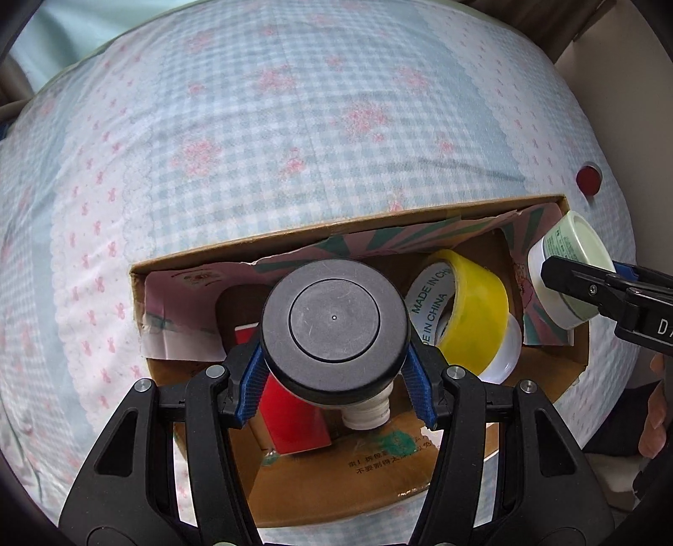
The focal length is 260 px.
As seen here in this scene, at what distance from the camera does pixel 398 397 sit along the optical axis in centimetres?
20.0

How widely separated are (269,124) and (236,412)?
0.24m

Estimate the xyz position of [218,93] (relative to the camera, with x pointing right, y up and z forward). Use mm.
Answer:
(-129, 180, 218)

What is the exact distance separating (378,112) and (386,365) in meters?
0.25

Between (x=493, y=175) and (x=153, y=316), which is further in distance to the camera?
(x=493, y=175)

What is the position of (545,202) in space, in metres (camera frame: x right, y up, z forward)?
(0.167, 0.045, 0.155)

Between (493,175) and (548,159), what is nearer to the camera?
(493,175)

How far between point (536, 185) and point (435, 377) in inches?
13.34

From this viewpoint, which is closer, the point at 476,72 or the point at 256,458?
the point at 256,458

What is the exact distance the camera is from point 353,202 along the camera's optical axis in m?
0.22

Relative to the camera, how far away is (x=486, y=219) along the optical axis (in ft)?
0.49

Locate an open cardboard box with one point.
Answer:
(295, 483)

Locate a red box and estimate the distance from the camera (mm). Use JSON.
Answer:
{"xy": [290, 424], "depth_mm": 152}

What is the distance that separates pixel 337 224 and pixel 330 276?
0.109ft

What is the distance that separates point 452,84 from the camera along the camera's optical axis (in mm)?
266

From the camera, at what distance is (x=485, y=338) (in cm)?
13.2

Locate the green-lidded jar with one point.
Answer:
(563, 241)

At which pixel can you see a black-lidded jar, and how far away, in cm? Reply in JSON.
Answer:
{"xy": [335, 321], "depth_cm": 8.4}

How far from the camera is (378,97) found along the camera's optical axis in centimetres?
24.3

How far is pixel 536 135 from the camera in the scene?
0.28 metres

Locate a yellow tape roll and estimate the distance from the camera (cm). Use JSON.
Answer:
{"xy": [467, 311], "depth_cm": 13.3}

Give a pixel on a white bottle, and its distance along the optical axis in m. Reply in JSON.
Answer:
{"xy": [366, 414], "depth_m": 0.163}

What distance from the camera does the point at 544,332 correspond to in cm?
19.4
